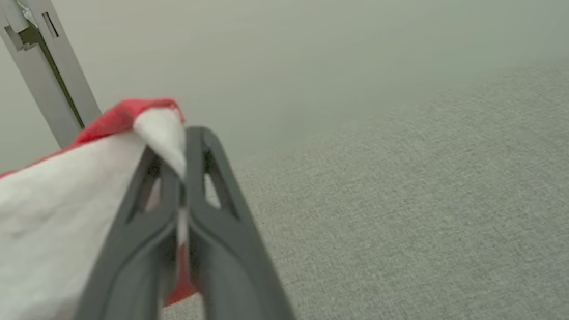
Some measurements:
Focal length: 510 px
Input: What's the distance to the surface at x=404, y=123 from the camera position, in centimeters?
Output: 42.0 centimeters
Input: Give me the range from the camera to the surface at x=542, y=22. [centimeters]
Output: 74.5 centimeters
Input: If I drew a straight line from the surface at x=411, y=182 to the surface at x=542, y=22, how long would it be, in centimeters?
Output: 50.9 centimeters
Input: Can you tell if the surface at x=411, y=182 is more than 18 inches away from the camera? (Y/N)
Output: N
